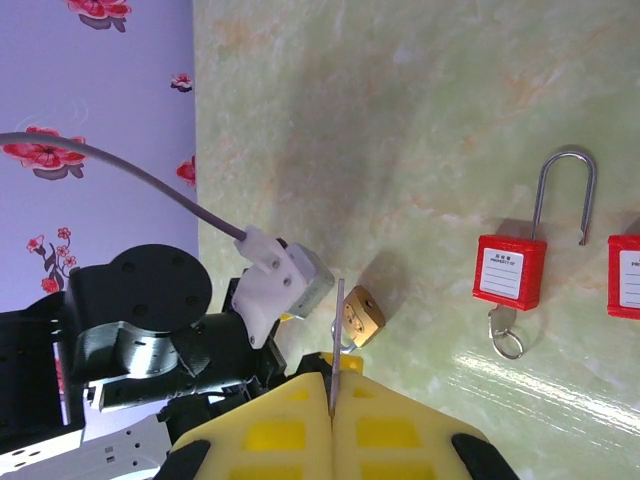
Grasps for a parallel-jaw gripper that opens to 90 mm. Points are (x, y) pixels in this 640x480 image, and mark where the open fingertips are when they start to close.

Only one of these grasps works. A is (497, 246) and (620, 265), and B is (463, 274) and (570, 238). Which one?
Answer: B

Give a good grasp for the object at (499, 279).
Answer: [[473, 261], [558, 277]]

